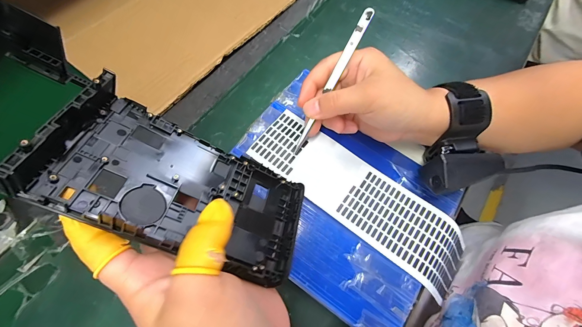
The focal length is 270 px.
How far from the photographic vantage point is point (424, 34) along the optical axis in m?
0.35

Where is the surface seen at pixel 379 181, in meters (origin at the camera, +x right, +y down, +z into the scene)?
(0.085, 0.017, 0.258)

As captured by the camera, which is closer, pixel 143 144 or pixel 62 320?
pixel 143 144

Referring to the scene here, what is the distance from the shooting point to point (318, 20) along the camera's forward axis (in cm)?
34.8

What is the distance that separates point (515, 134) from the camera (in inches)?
10.21

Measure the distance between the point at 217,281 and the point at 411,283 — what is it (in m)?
0.18

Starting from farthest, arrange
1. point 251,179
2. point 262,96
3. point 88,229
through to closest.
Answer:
point 262,96 → point 251,179 → point 88,229

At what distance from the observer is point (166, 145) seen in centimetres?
17.1

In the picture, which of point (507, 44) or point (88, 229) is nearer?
point (88, 229)

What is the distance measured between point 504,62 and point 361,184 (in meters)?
0.27

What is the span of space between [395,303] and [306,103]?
18.1cm

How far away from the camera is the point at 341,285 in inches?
8.73

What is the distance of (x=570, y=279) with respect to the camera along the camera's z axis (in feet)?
0.55

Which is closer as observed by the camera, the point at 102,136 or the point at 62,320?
the point at 102,136

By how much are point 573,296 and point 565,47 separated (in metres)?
0.92

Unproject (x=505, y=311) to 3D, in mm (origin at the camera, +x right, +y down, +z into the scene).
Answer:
(143, 99, 180)

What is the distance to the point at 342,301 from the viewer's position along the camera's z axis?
0.22m

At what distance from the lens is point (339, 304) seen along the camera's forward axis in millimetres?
216

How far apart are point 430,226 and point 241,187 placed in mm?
174

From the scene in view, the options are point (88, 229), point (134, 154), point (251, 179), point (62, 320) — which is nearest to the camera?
point (88, 229)

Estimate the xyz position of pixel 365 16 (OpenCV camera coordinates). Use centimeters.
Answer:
(6.1, -12.0, 22.1)

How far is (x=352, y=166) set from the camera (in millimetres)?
262

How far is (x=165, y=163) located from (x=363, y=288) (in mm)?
181
